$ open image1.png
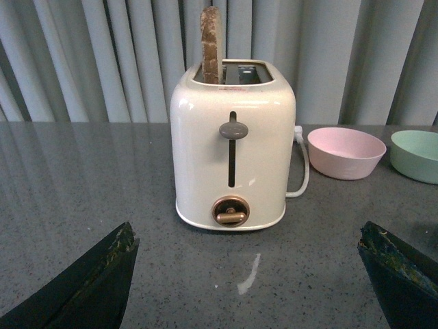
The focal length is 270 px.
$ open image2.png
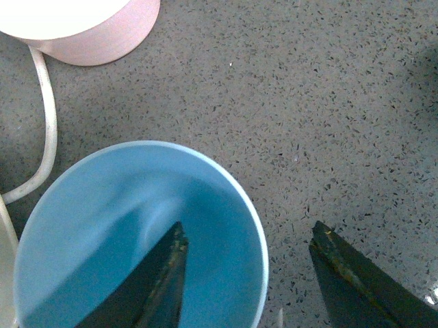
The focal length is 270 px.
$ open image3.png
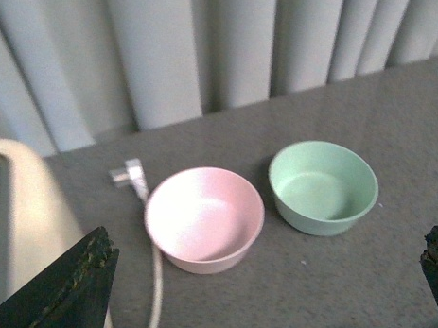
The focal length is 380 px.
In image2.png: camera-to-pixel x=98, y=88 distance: 20.0 cm.
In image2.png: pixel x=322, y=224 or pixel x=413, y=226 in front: Pixel x=322, y=224.
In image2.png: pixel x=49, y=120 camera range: 18.5 cm.
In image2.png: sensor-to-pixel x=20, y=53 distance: 21.3 cm.
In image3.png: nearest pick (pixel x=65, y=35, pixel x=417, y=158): Pixel x=65, y=35.
